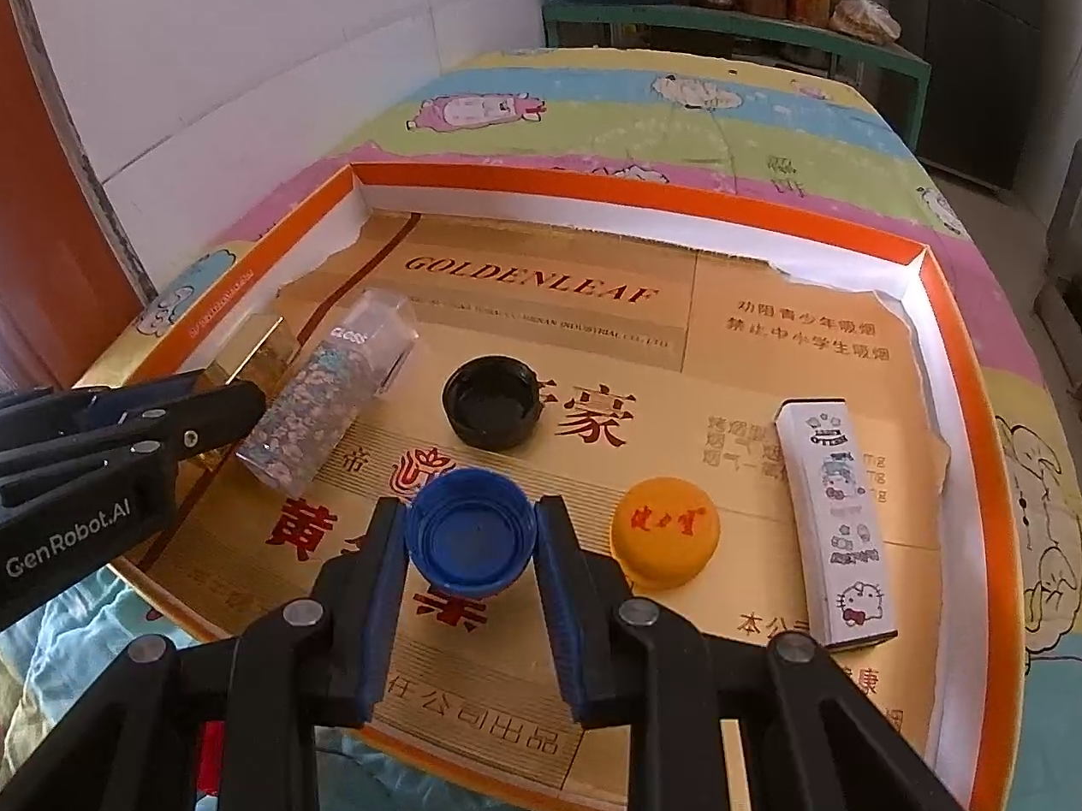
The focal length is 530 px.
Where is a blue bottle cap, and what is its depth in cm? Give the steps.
Location: (471, 532)
Edges: (422, 574), (522, 490)
Size in the image = sqrt((522 - 422)^2 + (574 - 490)^2) = 131 px
Physical size ≈ 3.0 cm
Distance = focal length * physical size / size in the image = 530 * 3.0 / 131 = 12.1 cm
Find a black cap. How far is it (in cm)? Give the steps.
Location: (492, 399)
Edges: (478, 358), (511, 450)
Size in the image = sqrt((511 - 478)^2 + (450 - 358)^2) = 98 px
Physical size ≈ 3.2 cm
Distance = focal length * physical size / size in the image = 530 * 3.2 / 98 = 17.3 cm
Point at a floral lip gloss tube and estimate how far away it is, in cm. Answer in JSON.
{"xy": [325, 408], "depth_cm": 16.4}
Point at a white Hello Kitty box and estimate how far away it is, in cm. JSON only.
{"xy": [835, 519], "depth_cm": 11.7}
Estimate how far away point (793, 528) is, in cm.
13.0
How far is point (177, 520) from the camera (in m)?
0.163
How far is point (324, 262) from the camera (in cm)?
26.0
